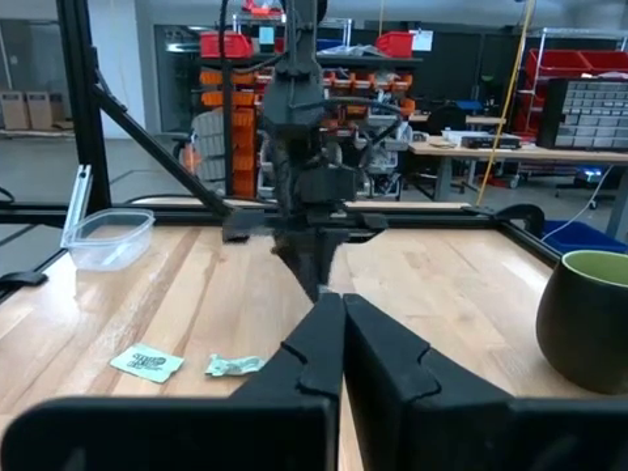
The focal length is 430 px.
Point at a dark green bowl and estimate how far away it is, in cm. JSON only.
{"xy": [611, 315], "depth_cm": 33.1}
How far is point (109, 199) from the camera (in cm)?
72.9
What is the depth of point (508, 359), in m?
0.412
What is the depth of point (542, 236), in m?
0.776
